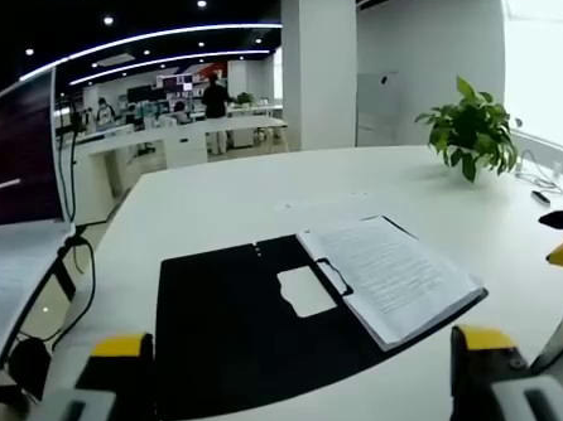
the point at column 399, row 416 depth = 0.188m
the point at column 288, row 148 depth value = 3.264m
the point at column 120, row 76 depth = 5.295m
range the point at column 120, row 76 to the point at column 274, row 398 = 7.521m
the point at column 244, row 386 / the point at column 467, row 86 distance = 1.111m
